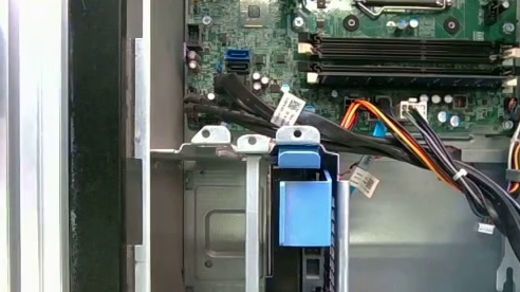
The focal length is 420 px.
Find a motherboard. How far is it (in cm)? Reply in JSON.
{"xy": [334, 12], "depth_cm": 30.6}
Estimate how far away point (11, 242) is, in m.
0.319
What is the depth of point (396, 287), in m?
0.331
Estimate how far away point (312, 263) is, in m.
0.174
